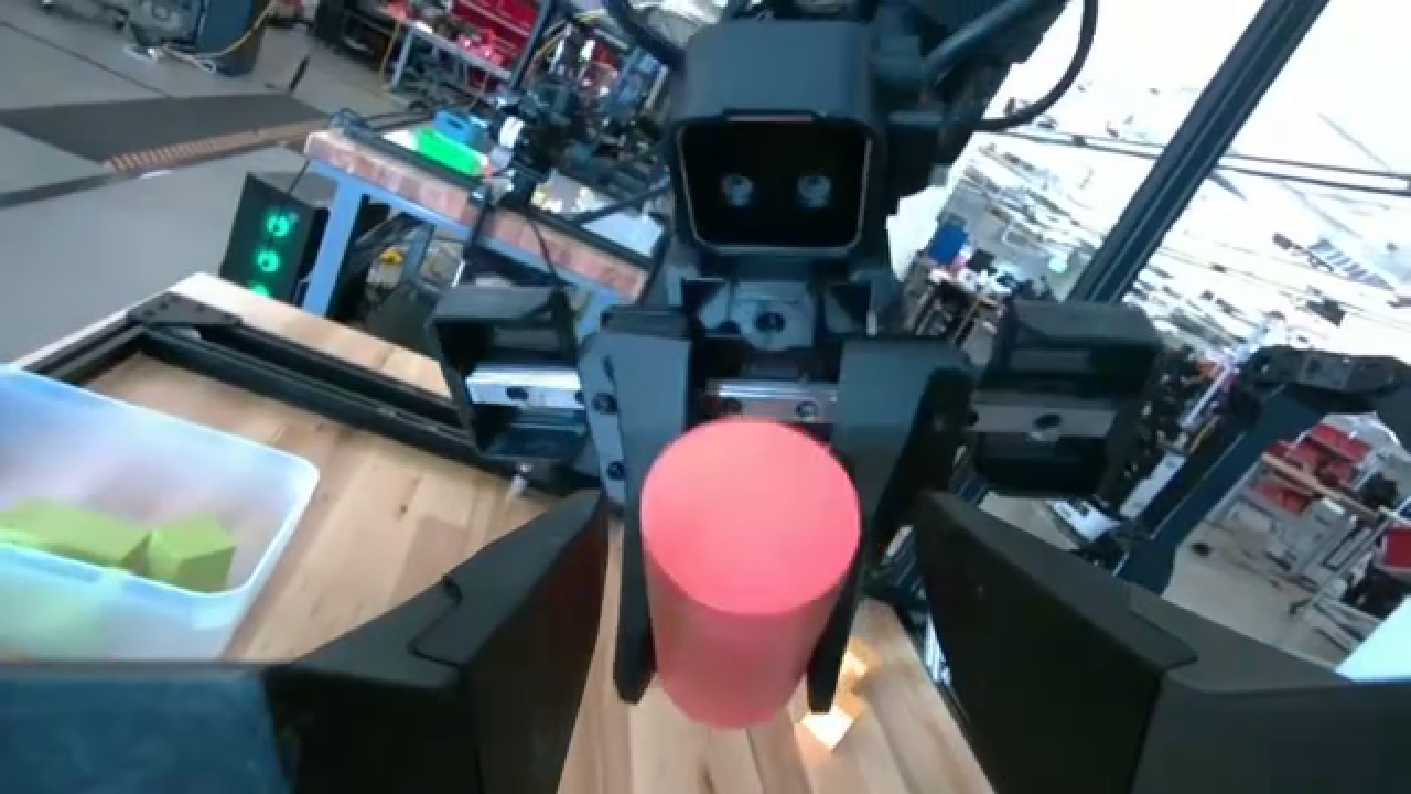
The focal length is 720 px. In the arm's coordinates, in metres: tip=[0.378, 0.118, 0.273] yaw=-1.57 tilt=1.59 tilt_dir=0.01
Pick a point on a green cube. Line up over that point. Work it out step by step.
Green cube: pixel (188, 543)
Where the gripper would land: (776, 527)
Offset right in the image ≈ -0.210 m
Offset up in the image ≈ 0.242 m (as if seen from straight overhead; perspective puts the point's pixel below the landing spot)
Image right, in the arm's axes = (cos(yaw), sin(yaw)) = (cos(-1.57), sin(-1.57)) = (0.001, -1.000)
Image up, in the arm's axes = (-sin(yaw), cos(yaw)) = (1.000, 0.001)
Move = offset right × image right + offset up × image up = -0.210 × (0.001, -1.000) + 0.242 × (1.000, 0.001) = (0.242, 0.210) m
Goal = tip + move = (0.378, 0.118) + (0.242, 0.210) = (0.620, 0.328) m
Length of the move = √(0.242² + 0.210²) = 0.320 m
Lined up already (within 0.02 m)? 0.320 ≥ 0.02, so no
